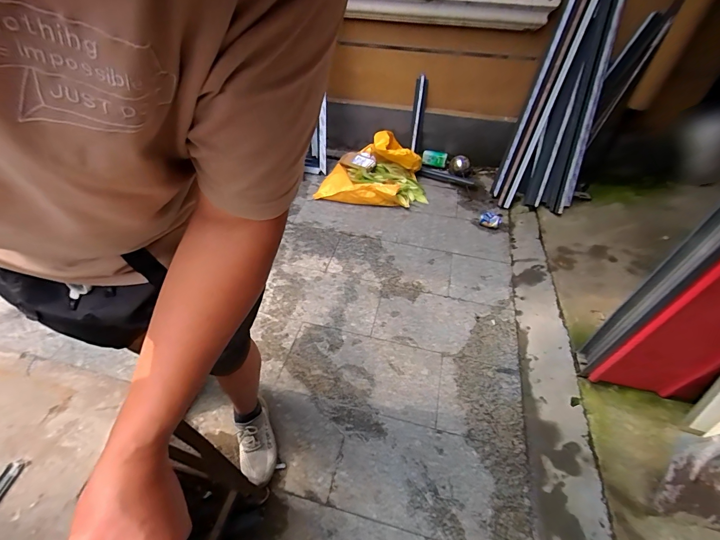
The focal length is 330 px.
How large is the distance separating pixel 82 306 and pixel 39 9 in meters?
0.503

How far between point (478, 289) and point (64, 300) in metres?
1.439

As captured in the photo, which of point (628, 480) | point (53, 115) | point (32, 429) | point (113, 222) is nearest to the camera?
point (53, 115)

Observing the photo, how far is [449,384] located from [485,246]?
0.793 metres

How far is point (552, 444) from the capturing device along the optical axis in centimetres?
108.4

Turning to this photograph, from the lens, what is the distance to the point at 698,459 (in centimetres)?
90.5

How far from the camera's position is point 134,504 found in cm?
27.7

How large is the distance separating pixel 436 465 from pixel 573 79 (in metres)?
1.944

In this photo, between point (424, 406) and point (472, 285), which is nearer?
point (424, 406)

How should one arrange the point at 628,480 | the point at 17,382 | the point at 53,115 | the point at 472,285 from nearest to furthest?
the point at 53,115 < the point at 17,382 < the point at 628,480 < the point at 472,285

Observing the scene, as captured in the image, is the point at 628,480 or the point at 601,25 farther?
the point at 601,25

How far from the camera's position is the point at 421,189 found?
2.006m

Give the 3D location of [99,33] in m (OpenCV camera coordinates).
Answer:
(-0.125, -0.113, 0.158)

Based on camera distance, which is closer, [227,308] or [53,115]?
[53,115]

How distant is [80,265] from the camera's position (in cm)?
46.4

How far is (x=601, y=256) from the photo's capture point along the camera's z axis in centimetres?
161.2

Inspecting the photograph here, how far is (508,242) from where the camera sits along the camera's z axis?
172.3cm

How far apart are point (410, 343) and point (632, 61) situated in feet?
6.645

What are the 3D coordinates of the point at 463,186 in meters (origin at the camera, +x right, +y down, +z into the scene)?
(0.633, -0.510, 2.025)

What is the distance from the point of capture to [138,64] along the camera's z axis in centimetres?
16.8

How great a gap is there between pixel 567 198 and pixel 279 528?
1923 millimetres

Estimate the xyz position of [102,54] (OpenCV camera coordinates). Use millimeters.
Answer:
(-128, -107, 165)

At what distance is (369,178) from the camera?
2.025 metres
